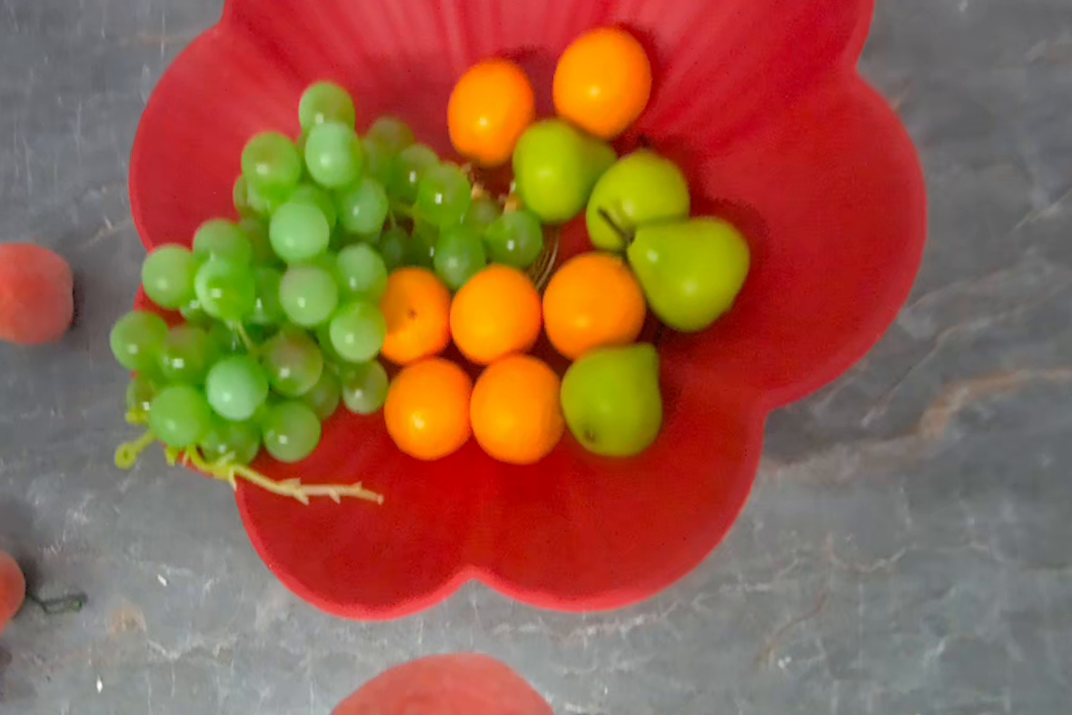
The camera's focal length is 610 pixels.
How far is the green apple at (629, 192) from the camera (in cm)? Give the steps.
Real size ≈ 2.1 cm
Opposite edges: (615, 163), (644, 222)
Size in the image = √((644 - 615)² + (222 - 163)²) = 66 px
Depth = focal length × real size / size in the image = 610 × 2.1 / 66 = 19.4 cm
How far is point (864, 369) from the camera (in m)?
0.19
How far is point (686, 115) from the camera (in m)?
0.21
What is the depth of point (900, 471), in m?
0.19
